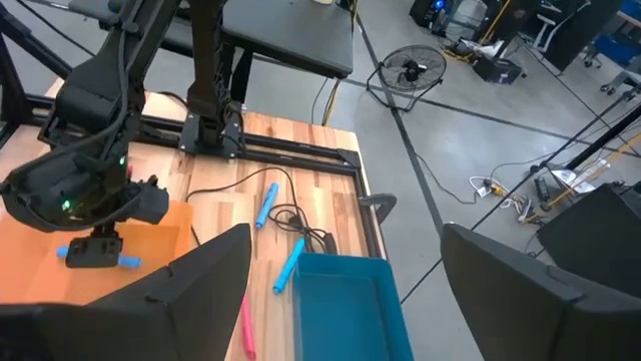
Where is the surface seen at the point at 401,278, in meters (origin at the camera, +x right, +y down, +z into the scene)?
(0.461, 0.519, 1.775)

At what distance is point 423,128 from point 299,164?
237.5cm

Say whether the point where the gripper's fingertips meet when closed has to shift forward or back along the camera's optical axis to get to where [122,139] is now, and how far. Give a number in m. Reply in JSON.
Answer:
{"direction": "forward", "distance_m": 0.256}

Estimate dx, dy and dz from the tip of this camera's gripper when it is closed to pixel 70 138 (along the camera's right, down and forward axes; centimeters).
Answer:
(-28.2, -6.8, 24.5)

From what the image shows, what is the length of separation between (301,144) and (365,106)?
2.144 metres

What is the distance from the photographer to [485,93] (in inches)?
154.00

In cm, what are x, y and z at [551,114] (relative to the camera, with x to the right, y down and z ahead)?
(299.8, -88.0, 410.5)

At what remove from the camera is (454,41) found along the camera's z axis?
4.718 metres

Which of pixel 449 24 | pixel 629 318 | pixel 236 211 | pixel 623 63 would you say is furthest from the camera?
pixel 623 63

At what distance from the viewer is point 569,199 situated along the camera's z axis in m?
2.605

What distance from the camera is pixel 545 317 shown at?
6.5 centimetres

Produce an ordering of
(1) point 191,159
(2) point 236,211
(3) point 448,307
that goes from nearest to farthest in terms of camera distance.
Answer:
(2) point 236,211 → (1) point 191,159 → (3) point 448,307

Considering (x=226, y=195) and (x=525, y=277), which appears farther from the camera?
(x=226, y=195)

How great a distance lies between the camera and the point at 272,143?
0.822 m

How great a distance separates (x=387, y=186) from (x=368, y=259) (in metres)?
1.678

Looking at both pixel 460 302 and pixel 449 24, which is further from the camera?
pixel 449 24

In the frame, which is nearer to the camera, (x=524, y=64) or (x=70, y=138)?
(x=70, y=138)

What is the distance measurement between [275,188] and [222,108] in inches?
7.99

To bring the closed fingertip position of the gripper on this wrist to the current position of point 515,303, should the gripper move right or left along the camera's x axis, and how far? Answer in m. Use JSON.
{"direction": "right", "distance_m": 0.034}

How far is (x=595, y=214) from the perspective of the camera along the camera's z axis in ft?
6.540

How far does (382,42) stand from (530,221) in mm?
2616

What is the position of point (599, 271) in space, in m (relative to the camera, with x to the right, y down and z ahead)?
(1.695, 0.525, 1.924)

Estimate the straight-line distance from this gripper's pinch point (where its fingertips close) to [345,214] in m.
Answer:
0.657

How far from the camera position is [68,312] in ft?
0.118

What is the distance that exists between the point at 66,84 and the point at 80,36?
2.527 meters

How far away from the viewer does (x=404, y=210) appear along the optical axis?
214.6cm

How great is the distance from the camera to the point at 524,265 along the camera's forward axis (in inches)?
2.94
